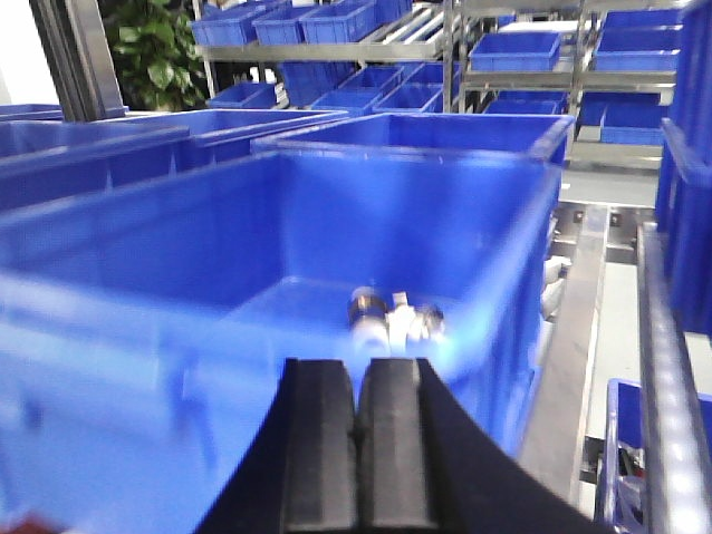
The extra depth of the spot at column 134, row 209 over the spot at column 20, row 399 is 169 millimetres.
The spot at column 260, row 245 and the spot at column 96, row 90 sit about 605 millimetres from each other.
From where the picture was taken, the spot at column 107, row 384 is about 233 millimetres away.
The distance between the camera and the spot at column 96, row 90 comes out to 994 millimetres.
